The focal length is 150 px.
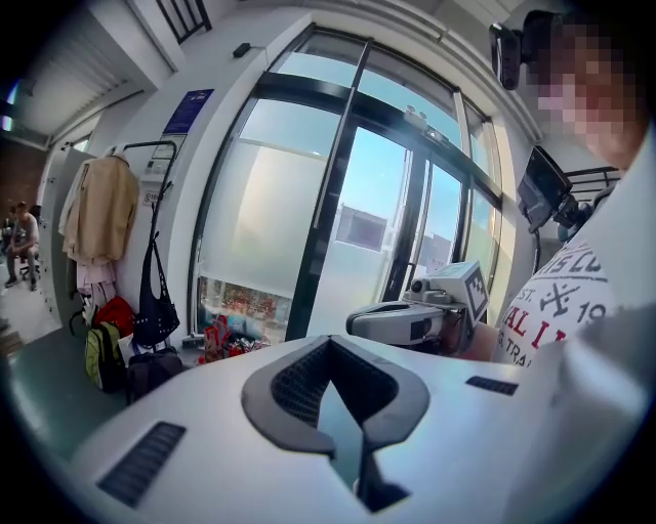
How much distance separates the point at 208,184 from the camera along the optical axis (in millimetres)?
1002

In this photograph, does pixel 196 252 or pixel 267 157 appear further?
pixel 267 157

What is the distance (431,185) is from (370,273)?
47.40 inches

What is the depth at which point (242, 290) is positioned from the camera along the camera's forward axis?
1.320 meters

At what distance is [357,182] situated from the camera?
128.8cm

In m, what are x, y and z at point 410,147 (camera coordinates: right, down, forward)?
(0.868, -1.237, 1.338)

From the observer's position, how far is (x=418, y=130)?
127.7cm

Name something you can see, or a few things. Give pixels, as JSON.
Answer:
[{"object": "coat rack", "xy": [147, 143]}]

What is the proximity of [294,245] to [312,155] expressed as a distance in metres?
0.851

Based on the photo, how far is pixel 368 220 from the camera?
1345 mm

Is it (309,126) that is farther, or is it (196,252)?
(309,126)

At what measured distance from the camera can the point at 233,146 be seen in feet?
3.582

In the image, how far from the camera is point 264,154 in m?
1.164

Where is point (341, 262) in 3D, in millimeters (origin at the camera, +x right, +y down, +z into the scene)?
(101, 8, 1341)

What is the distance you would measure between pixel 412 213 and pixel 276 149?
1.439m

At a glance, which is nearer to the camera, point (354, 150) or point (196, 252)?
point (196, 252)

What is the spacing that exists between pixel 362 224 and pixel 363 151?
719 mm

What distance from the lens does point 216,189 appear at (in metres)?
1.116
